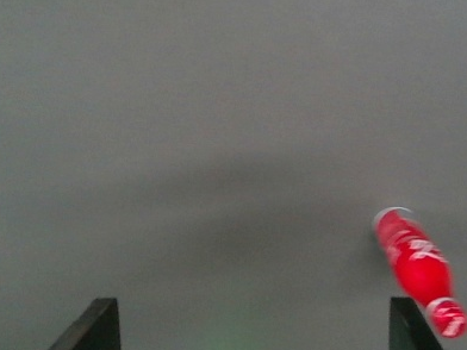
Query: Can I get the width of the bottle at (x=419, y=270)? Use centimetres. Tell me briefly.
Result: The bottle at (x=419, y=270): about 5.0 cm.
